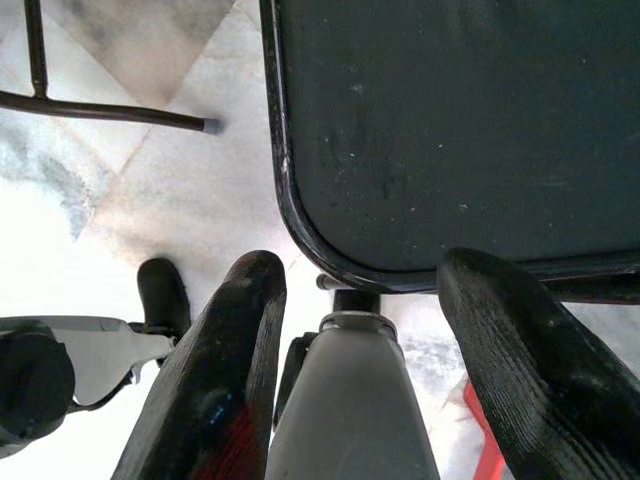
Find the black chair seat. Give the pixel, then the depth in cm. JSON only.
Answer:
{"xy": [449, 120], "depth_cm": 22.1}

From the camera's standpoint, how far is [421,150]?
0.222 m

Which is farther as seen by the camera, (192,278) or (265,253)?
(192,278)

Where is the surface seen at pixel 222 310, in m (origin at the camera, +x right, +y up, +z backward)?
(-0.017, -0.013, -0.069)

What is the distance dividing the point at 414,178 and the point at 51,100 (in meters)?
0.543

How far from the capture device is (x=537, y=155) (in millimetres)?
219

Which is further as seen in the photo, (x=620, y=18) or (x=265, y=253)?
(x=620, y=18)

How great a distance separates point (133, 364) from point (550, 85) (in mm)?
490

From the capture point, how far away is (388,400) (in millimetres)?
196

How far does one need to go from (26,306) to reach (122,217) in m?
0.223

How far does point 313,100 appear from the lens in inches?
8.95

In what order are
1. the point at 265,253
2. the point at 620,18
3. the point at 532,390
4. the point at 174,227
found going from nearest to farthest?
the point at 532,390 → the point at 265,253 → the point at 620,18 → the point at 174,227

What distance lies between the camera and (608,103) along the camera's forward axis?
216 mm

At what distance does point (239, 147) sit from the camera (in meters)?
0.652

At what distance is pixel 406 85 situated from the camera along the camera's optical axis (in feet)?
0.732

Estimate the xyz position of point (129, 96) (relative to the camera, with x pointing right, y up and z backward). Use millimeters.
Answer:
(-320, 233, -670)

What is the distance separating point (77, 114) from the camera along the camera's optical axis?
551 millimetres

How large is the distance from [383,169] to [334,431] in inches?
5.26
